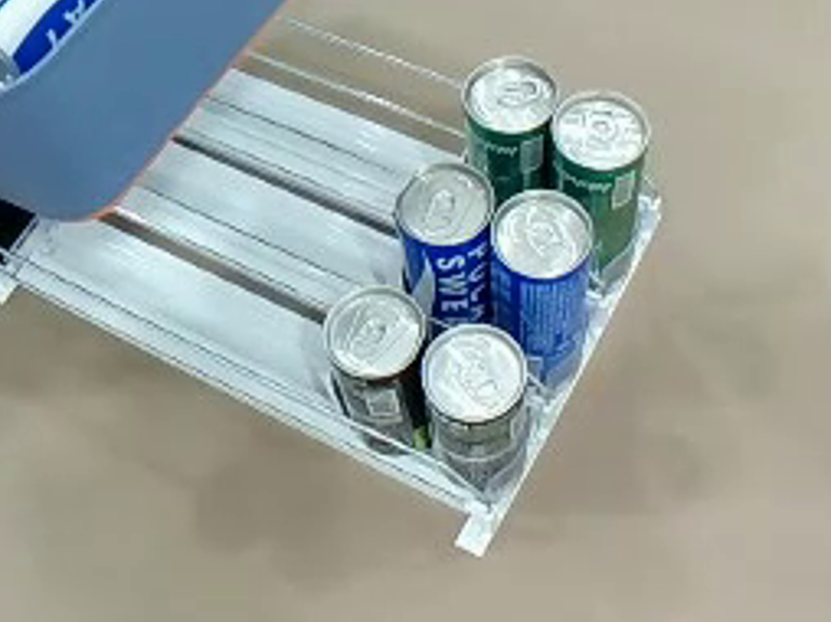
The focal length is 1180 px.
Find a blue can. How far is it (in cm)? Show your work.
Position in the image: (544, 234)
Opposite edges: (495, 288), (590, 288)
Apparent size = 590 - 495 = 95 px
True size ≈ 4.9 cm
Depth = focal length * true size / apparent size = 1180 * 4.9 / 95 = 60.9 cm
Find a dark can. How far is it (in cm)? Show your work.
Position in the image: (371, 329)
Opposite edges: (332, 368), (420, 368)
Apparent size = 420 - 332 = 88 px
True size ≈ 4.4 cm
Depth = focal length * true size / apparent size = 1180 * 4.4 / 88 = 59.0 cm
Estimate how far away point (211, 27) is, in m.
0.553
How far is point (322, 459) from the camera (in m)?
0.693
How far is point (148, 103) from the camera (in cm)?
53.6
